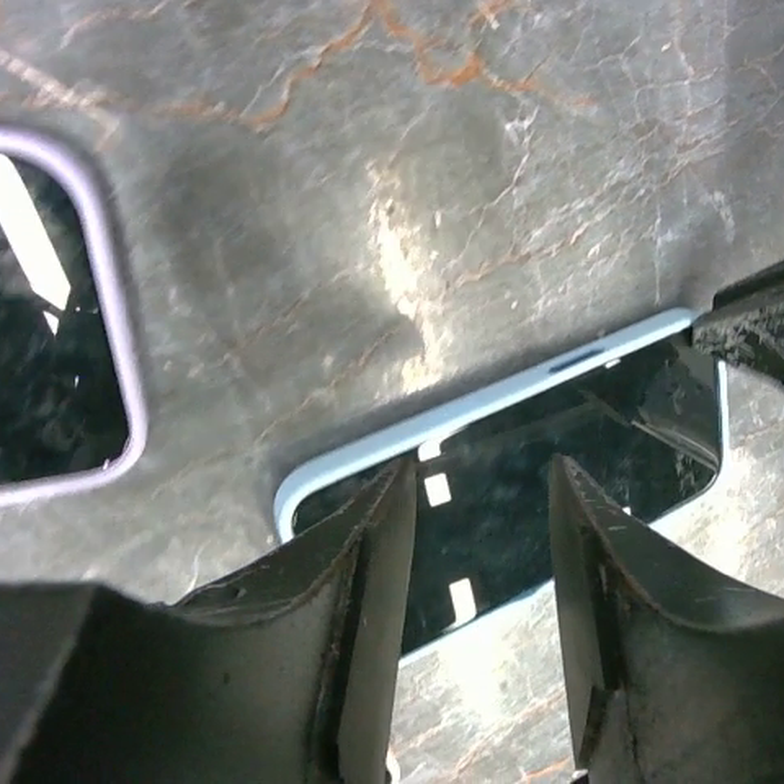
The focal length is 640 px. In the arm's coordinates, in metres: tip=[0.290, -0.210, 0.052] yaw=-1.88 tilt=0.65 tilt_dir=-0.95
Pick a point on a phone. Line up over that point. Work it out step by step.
Phone: pixel (48, 379)
Where the gripper would land: (426, 417)
Offset right in the picture ≈ -0.085 m
Offset up in the picture ≈ 0.027 m
Picture right, in the arm's axes = (cos(yaw), sin(yaw)) = (cos(-1.88), sin(-1.88)) = (-0.304, -0.953)
Picture up, in the arm's axes = (-sin(yaw), cos(yaw)) = (0.953, -0.304)
Move = offset right * picture right + offset up * picture up = -0.085 * (-0.304, -0.953) + 0.027 * (0.953, -0.304) = (0.052, 0.073) m
Goal = tip + move = (0.290, -0.210) + (0.052, 0.073) = (0.342, -0.137) m
Distance to move = sqrt(0.052^2 + 0.073^2) = 0.090 m
Lined up before moving (within 0.02 m)? 0.090 >= 0.02, so no
